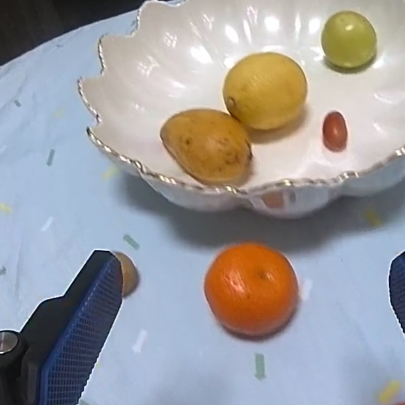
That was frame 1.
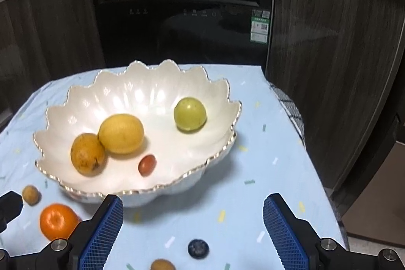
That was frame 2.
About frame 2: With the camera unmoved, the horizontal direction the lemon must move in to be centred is right.
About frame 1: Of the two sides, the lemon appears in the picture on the right.
